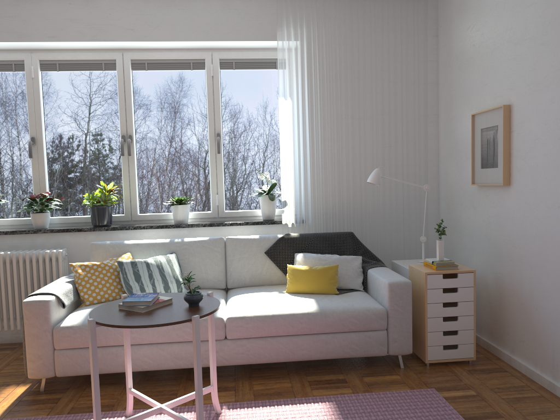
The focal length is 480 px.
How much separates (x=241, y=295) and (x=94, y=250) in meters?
1.22

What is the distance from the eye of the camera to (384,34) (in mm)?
4085

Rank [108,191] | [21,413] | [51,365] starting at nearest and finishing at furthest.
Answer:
[21,413], [51,365], [108,191]

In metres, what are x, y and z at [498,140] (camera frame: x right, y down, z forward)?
(1.45, -0.52, 3.23)

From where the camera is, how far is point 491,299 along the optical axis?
11.4 ft

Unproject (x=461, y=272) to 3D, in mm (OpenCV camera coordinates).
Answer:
(1202, 354, 3207)

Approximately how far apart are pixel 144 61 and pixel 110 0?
0.53 metres

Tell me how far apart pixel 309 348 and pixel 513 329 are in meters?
1.37

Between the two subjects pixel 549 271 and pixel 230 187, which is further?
pixel 230 187

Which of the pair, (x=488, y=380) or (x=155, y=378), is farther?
(x=155, y=378)

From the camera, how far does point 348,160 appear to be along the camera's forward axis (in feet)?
13.6

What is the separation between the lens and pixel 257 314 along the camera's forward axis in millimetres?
3087

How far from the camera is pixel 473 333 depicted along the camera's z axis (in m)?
3.25

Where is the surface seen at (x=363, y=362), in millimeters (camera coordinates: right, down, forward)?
(579, 998, 3365)

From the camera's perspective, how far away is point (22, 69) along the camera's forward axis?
4124 mm

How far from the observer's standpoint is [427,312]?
3205 millimetres

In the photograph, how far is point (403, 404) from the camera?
2.69 meters

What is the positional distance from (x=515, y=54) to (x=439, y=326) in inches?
71.3

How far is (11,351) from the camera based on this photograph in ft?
12.5

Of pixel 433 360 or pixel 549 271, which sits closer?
pixel 549 271

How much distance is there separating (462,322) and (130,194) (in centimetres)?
289

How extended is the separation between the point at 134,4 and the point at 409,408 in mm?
3604

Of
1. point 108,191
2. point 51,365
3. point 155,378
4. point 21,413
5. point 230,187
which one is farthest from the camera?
point 230,187
